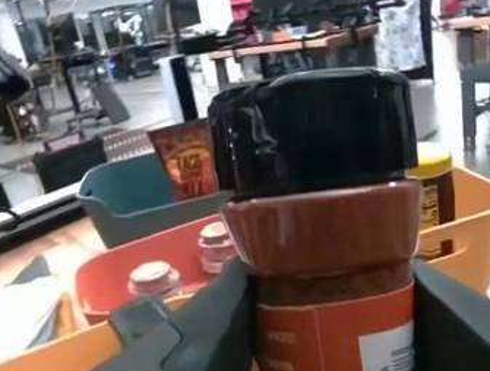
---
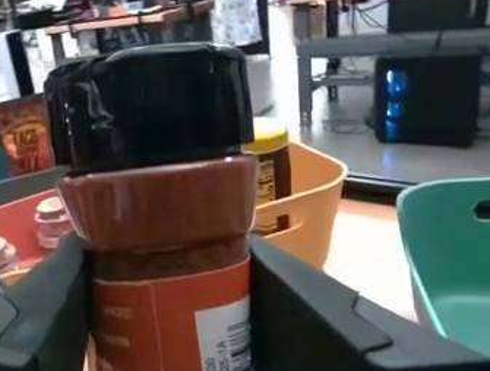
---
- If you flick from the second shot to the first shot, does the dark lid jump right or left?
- right
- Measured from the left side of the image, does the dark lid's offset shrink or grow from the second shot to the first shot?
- grow
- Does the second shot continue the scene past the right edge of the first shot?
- yes
